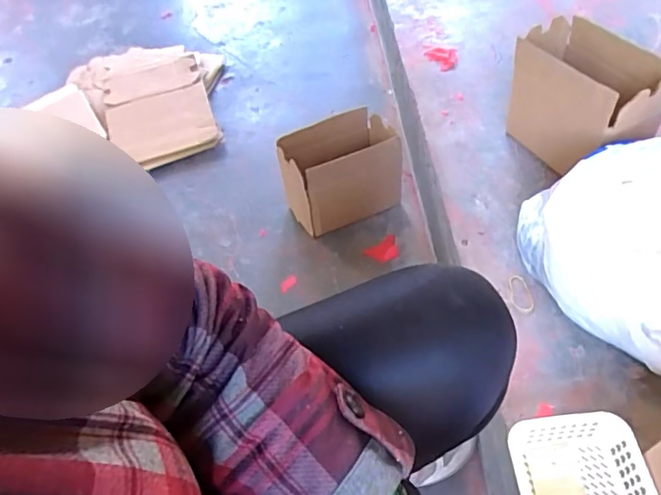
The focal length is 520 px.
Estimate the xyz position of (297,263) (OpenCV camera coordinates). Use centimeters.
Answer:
(-6.5, 3.0, 103.2)

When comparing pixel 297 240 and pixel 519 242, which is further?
pixel 297 240

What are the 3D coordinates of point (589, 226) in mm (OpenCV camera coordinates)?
(324, -27, 640)

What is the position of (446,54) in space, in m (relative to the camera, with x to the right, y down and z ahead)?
(0.236, -0.393, 1.042)

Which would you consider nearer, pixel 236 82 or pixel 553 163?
pixel 553 163

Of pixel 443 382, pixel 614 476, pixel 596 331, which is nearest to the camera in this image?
pixel 443 382

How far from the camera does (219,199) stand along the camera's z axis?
1184mm

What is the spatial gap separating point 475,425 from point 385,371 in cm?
9.9

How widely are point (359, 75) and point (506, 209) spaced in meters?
0.707

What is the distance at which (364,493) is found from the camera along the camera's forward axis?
0.323 meters

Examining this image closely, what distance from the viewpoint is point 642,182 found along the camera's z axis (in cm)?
64.1

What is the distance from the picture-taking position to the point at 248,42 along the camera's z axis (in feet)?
5.127

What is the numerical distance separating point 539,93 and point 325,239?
0.480 m

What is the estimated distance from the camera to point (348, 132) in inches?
39.26

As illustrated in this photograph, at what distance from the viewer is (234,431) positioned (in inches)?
12.95

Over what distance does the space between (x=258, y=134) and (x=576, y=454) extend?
3.150 feet

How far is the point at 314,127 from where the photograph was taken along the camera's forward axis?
3.167 ft

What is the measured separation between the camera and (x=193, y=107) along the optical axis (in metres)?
1.292

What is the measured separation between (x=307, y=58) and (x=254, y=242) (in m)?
0.634

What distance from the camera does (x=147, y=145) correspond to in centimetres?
128.8

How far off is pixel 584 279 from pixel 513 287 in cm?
10.9

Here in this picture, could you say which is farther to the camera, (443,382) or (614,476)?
(614,476)

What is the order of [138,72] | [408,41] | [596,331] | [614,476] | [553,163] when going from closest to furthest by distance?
[614,476], [596,331], [553,163], [408,41], [138,72]
